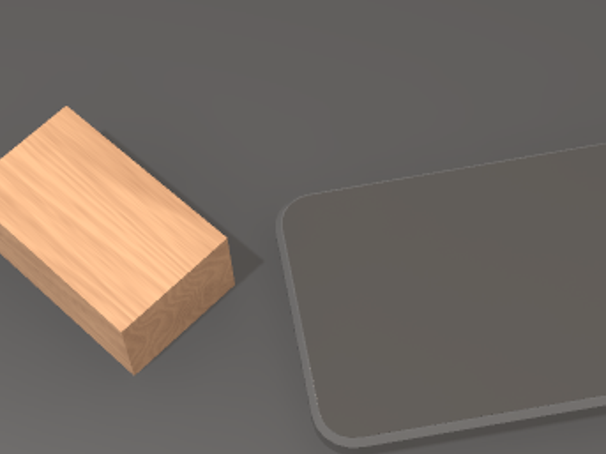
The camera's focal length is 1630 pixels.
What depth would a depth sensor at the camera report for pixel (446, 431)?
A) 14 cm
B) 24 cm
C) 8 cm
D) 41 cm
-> D) 41 cm
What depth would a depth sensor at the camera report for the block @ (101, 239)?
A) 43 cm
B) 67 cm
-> A) 43 cm
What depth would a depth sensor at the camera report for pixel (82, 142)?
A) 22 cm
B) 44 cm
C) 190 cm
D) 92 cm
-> B) 44 cm
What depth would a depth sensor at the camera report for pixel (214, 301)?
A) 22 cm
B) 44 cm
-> B) 44 cm
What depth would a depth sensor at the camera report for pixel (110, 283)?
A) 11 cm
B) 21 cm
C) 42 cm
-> C) 42 cm
